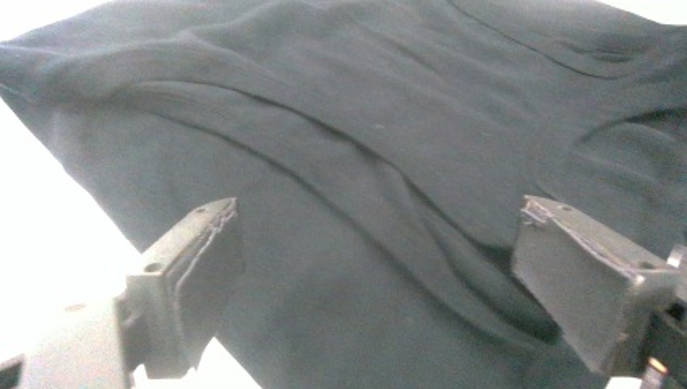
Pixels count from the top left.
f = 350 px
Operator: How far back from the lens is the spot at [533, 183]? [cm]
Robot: about 17.1 centimeters
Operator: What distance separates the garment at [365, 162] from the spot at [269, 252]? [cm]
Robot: about 6.5 centimeters
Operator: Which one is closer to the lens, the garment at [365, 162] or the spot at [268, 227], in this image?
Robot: the spot at [268, 227]
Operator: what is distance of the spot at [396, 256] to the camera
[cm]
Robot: about 14.4 centimeters
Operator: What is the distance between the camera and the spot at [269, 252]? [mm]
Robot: about 144 millimeters
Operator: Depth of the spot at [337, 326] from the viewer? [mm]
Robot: about 127 millimeters
